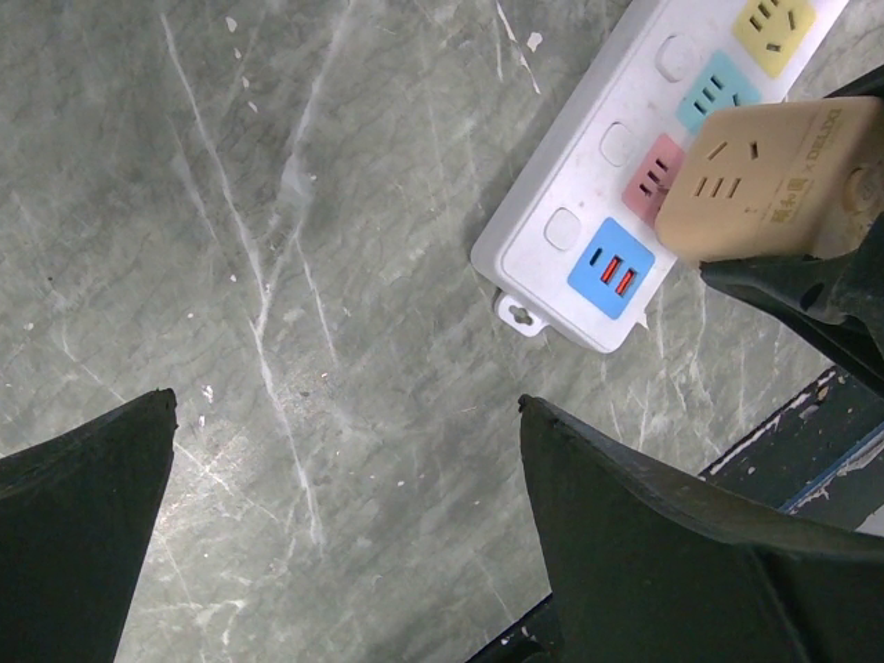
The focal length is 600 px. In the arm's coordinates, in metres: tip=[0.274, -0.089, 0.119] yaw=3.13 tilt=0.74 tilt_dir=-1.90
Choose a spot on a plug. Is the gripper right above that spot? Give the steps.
Plug: pixel (796, 171)
Where the gripper would land: (283, 328)
Offset right in the image ≈ 0.149 m
Offset up in the image ≈ 0.064 m
Image right, in the arm's axes = (cos(yaw), sin(yaw)) = (cos(3.13), sin(3.13)) = (-1.000, 0.012)
Image up, in the arm's axes = (-sin(yaw), cos(yaw)) = (-0.012, -1.000)
Move = offset right × image right + offset up × image up = 0.149 × (-1.000, 0.012) + 0.064 × (-0.012, -1.000) = (-0.150, -0.062) m
Target = tip + move = (0.274, -0.089) + (-0.150, -0.062) = (0.124, -0.151) m
Length of the move = √((-0.150)² + (-0.062)²) = 0.162 m
Lined up (within 0.02 m)? 0.162 ≥ 0.02, so no
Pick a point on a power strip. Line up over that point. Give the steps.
Power strip: pixel (699, 55)
Where the gripper would land: (283, 328)
Offset right in the image ≈ 0.171 m
Offset up in the image ≈ 0.116 m
Image right, in the arm's axes = (cos(yaw), sin(yaw)) = (cos(3.13), sin(3.13)) = (-1.000, 0.012)
Image up, in the arm's axes = (-sin(yaw), cos(yaw)) = (-0.012, -1.000)
Move = offset right × image right + offset up × image up = 0.171 × (-1.000, 0.012) + 0.116 × (-0.012, -1.000) = (-0.172, -0.114) m
Target = tip + move = (0.274, -0.089) + (-0.172, -0.114) = (0.102, -0.203) m
Length of the move = √((-0.172)² + (-0.114)²) = 0.206 m
Lined up before moving (within 0.02 m)? 0.206 ≥ 0.02, so no
